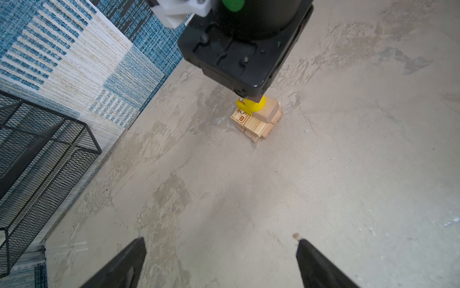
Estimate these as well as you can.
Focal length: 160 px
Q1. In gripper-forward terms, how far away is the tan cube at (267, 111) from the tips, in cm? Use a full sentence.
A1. Along where the gripper points, the separation between its tips and the tan cube at (267, 111) is 16.3 centimeters.

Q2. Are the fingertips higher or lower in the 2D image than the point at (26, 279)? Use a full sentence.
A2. The fingertips are higher in the 2D image.

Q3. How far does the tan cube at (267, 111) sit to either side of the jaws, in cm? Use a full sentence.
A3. To line the gripper up with the tan cube at (267, 111), it needs to move 7.0 centimeters right.

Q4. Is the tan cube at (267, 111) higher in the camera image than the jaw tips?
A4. Yes.

